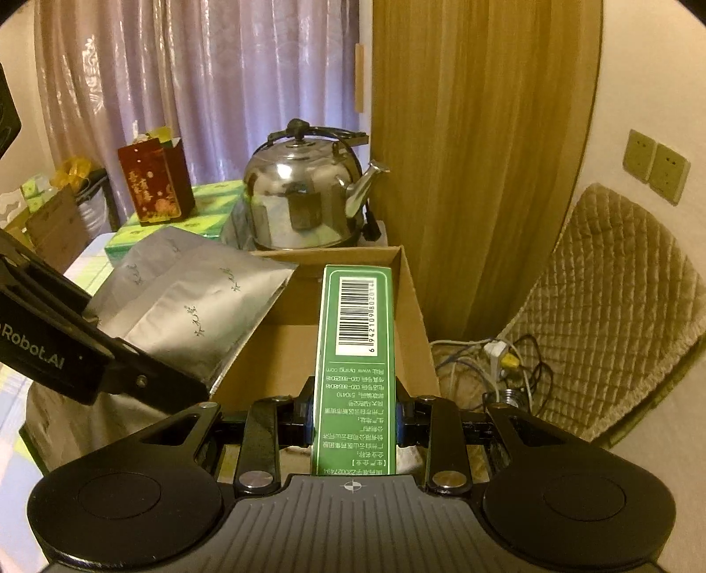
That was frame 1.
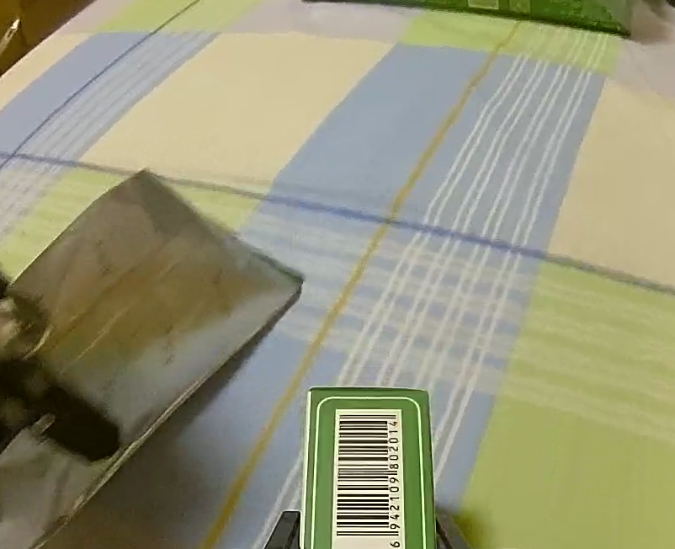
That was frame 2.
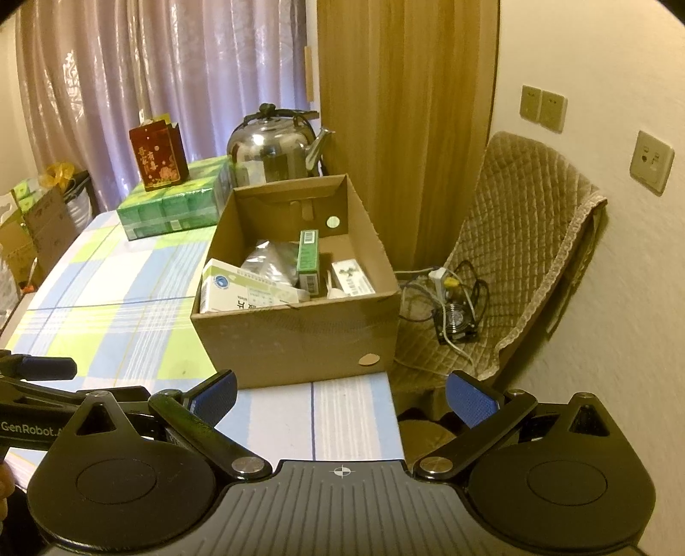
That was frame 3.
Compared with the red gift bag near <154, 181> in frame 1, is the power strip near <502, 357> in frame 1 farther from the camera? yes
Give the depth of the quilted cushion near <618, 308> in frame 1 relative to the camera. About 16.9 inches from the camera.
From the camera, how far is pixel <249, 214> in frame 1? About 22.2 inches from the camera.
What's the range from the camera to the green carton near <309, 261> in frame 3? Maybe 18.3 inches.
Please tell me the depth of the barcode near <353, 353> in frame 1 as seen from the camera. I'd estimate 4.3 inches.
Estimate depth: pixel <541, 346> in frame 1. I'd say 26.3 inches.
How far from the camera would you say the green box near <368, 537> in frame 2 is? 4.3 inches or so.
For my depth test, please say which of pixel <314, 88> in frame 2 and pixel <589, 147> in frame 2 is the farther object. Pixel <314, 88> in frame 2 is further away.
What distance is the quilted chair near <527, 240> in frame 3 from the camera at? Approximately 23.9 inches.
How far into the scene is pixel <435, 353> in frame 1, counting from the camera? About 32.0 inches from the camera.
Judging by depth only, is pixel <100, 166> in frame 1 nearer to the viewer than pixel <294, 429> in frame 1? no
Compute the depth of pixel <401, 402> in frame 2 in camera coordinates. Maybe 5.1 inches.
